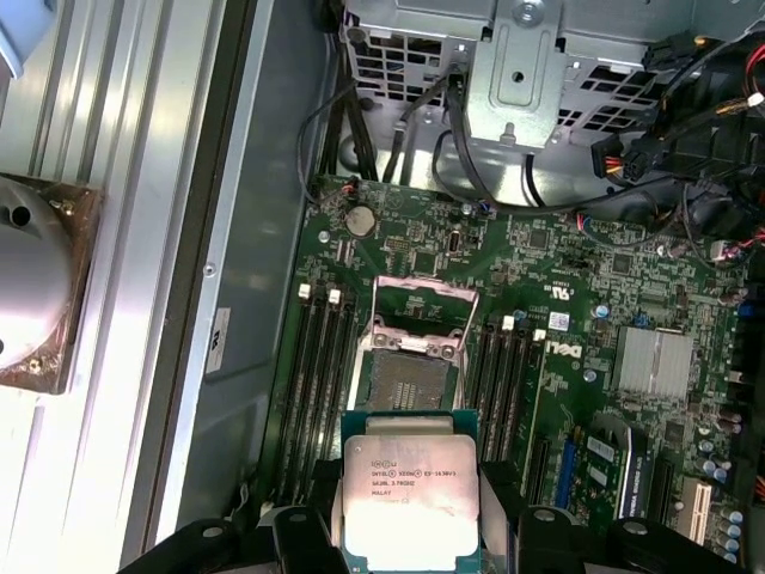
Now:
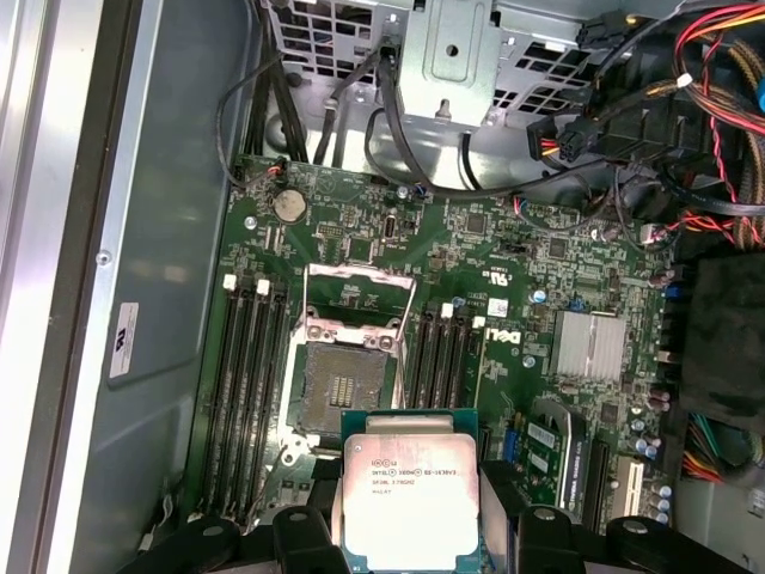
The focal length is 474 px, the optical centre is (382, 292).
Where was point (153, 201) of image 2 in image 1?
[246, 219]
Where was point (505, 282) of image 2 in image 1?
[566, 297]
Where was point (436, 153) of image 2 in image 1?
[500, 171]
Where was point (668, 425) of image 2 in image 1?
[740, 448]
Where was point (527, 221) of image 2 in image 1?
[591, 237]
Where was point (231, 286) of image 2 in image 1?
[305, 294]
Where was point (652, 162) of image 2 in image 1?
[722, 179]
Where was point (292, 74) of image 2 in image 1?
[365, 99]
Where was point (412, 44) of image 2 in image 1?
[480, 72]
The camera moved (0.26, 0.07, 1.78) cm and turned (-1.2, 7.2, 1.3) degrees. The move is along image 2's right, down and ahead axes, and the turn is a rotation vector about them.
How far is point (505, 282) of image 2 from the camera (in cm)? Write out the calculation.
In image 1: (566, 297)
Lens distortion: small
With the camera's turn undone = (566, 297) rotated by (1.2, -7.2, -1.3) degrees = (500, 284)
Parallax in x = 500 - 505 = -5 px, too small to triangulate
Depth by eye ≈ 31.7 cm
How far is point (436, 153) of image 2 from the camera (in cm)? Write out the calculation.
In image 1: (500, 171)
Lens distortion: small
With the camera's turn undone = (500, 171) rotated by (1.2, -7.2, -1.3) degrees = (436, 161)
Parallax in y = 161 - 153 = 8 px, too small to triangulate
Depth by eye ≈ 32.7 cm
